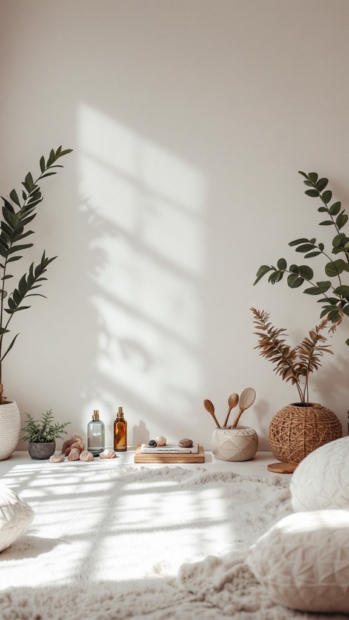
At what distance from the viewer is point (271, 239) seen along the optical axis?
2.73 metres

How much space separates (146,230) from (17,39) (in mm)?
1161

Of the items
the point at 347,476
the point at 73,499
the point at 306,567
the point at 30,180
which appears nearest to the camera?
the point at 306,567

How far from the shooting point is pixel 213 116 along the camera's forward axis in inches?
109

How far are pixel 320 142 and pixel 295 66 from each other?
0.40 m

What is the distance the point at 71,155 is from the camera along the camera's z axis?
9.12 ft

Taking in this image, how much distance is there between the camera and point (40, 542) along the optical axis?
5.03ft

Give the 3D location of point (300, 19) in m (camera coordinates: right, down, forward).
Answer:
(0.62, -1.43, 2.75)

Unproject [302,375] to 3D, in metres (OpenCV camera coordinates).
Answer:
(0.62, 0.32, 2.72)

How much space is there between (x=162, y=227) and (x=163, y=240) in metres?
0.06

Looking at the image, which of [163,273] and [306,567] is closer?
[306,567]

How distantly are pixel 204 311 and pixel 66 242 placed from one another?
2.50ft

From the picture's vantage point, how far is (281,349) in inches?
99.6

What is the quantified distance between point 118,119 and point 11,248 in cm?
83

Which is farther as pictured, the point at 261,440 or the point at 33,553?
the point at 261,440

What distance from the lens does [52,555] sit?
144 cm

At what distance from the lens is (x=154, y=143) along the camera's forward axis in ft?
9.07

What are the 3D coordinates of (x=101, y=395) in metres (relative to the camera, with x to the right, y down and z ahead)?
(-0.36, 0.42, 2.75)

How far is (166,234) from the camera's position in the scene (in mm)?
2750

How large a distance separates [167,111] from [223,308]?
102 cm

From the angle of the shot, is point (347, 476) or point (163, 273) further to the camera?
point (163, 273)

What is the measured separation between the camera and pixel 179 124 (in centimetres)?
276

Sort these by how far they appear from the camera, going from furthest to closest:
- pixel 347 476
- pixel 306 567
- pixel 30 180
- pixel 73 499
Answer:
pixel 30 180 > pixel 73 499 > pixel 347 476 > pixel 306 567
